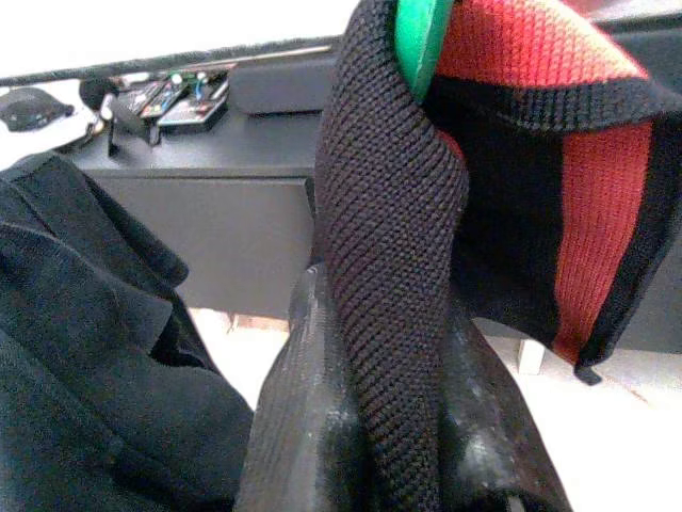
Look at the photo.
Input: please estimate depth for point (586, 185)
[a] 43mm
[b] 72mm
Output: b
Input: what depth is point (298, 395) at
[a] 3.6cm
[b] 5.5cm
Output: b
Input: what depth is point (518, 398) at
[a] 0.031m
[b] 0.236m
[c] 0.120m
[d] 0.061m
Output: d
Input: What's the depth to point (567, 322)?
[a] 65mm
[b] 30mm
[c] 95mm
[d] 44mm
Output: c
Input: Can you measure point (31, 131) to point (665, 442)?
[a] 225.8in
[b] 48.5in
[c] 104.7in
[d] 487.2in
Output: b
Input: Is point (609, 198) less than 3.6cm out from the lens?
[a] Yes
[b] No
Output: b
